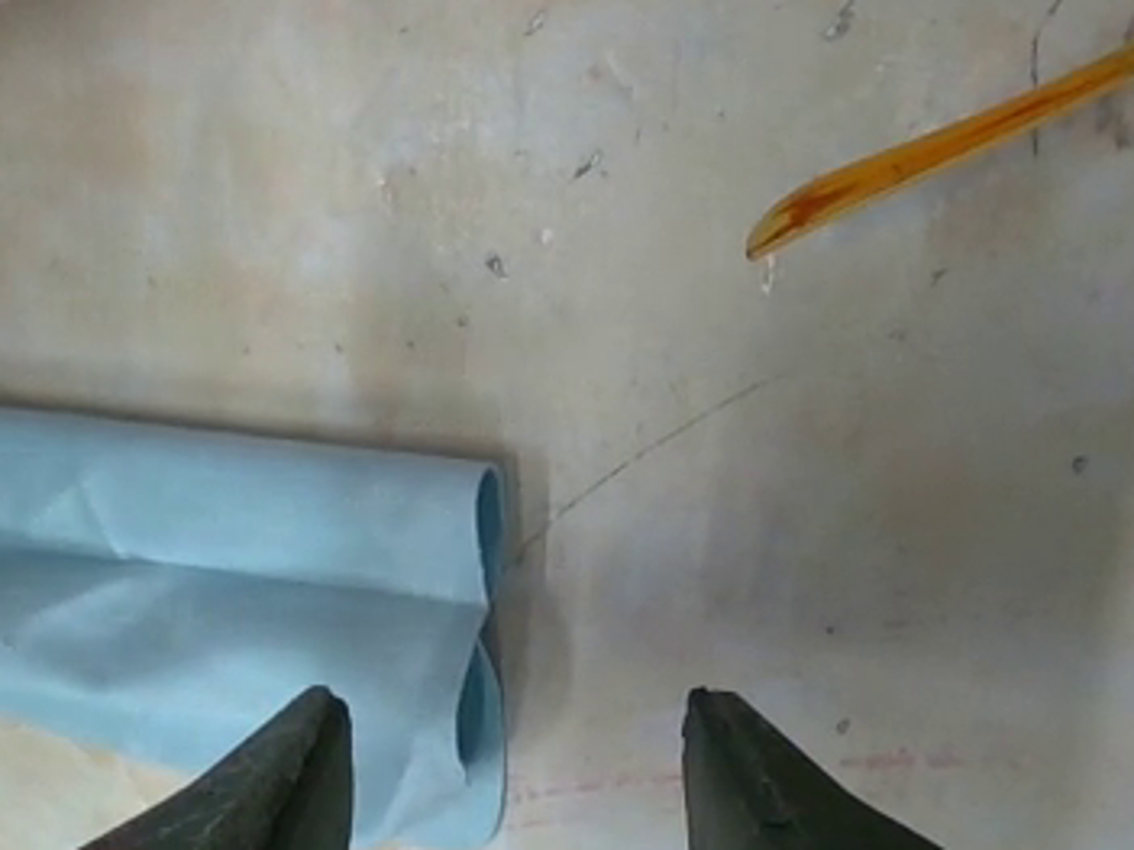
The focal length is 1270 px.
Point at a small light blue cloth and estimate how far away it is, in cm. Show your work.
Position in the image: (127, 586)
Endpoints: (137, 754), (175, 429)
Size in pixels = √((175 − 137)² + (754 − 429)²) = 327 px
True size ≈ 5.3 cm
Distance from the camera = focal length × true size ÷ size in pixels = 1270 × 5.3 ÷ 327 = 20.6 cm
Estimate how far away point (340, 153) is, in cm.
16.6
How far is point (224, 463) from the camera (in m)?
0.182
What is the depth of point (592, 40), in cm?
14.7
